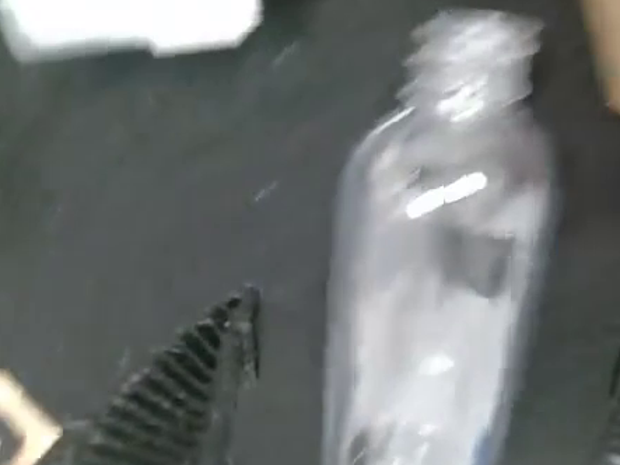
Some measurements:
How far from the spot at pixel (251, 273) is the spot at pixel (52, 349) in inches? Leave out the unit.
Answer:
2.2
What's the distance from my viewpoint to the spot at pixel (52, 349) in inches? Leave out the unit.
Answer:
6.6
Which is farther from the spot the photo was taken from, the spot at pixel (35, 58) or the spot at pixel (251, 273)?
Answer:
spot at pixel (251, 273)
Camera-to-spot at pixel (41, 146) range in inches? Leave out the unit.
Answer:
5.7
